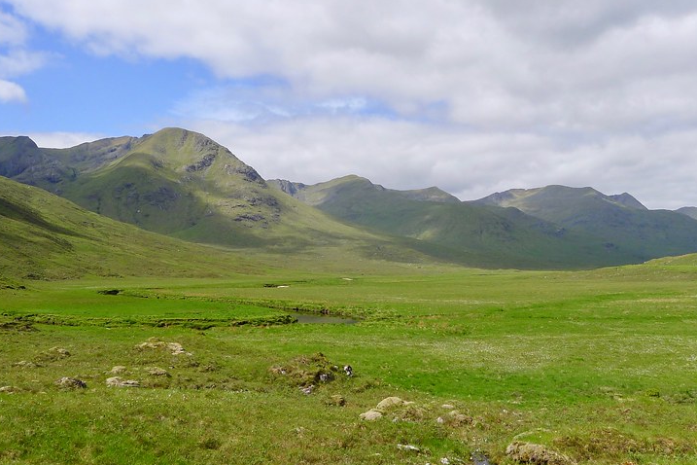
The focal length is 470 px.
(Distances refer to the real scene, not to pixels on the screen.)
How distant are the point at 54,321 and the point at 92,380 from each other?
53.0 meters

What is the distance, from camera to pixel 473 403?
33.6 metres

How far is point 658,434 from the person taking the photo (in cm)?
2401

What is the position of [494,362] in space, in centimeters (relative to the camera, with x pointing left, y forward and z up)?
(-1475, 4655, -1307)

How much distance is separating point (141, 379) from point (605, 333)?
55.2 meters

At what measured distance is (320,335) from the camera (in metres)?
68.9

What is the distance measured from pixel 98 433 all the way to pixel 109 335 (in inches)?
2028

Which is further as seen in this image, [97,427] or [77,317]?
[77,317]

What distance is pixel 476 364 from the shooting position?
46008 mm

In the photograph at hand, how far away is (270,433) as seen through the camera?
2474 cm

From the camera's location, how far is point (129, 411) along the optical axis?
2410 cm

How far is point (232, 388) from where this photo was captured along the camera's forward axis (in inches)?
1454

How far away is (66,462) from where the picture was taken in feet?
61.4

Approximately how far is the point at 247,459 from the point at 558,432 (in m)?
16.0

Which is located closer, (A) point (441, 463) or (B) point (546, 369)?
(A) point (441, 463)

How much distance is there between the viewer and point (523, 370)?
42777 millimetres

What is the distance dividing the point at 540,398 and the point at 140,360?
35.1m

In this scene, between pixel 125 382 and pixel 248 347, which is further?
pixel 248 347

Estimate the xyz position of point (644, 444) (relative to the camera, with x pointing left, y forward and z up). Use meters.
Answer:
(-14.89, 22.93, -10.64)

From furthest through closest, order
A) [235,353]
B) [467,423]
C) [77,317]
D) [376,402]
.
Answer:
[77,317] → [235,353] → [376,402] → [467,423]

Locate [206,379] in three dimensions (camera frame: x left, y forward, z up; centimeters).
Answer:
(1132, 3896, -1192)

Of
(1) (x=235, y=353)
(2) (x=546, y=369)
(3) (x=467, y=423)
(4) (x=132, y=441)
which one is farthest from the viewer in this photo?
(1) (x=235, y=353)

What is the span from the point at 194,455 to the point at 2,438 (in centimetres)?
715
